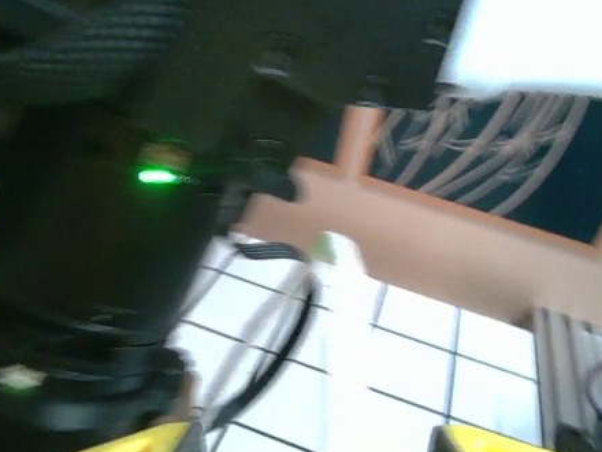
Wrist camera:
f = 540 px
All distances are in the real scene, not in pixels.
> Work out how far the spot at pixel [341, 95] is from the spot at pixel [207, 381]. No need to be exact.
0.47m
> Of the spot at pixel [517, 406] and the spot at pixel [552, 80], which lies nearer to the camera?
The spot at pixel [552, 80]
> Hey, which is nearer the camera, the spot at pixel [36, 203] or the spot at pixel [7, 84]?
The spot at pixel [7, 84]
> distance the spot at pixel [36, 203] and the spot at pixel [552, 80]
No need to be exact.
0.12m
> Tell me the distance from the viewpoint to the spot at pixel [341, 95]. No need to be exact.
0.10m
> If I'm looking through this camera, how far away is the spot at pixel [225, 339]? No need to be exact.
0.58m
> Report the point-to-point distance between the spot at pixel [225, 339] and the spot at pixel [7, 84]. No need to be exact.
0.51m
> Estimate the distance between the camera and the spot at pixel [207, 381]. No need to be exact.
0.53m
